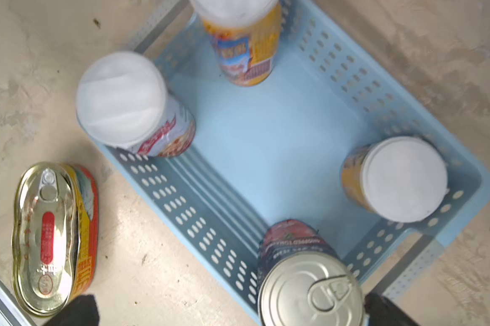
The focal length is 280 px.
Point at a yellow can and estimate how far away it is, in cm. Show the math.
Position in the image: (399, 179)
Edge pixels: (375, 212), (418, 137)
Size in the image = sqrt((418 - 375)^2 + (212 - 137)^2) = 86 px
True size: about 6.9 cm
Distance from the camera = focal length * true size / size in the image = 280 * 6.9 / 86 = 22.5 cm
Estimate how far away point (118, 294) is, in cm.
32.7
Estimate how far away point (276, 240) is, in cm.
25.8
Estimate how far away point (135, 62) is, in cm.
21.1
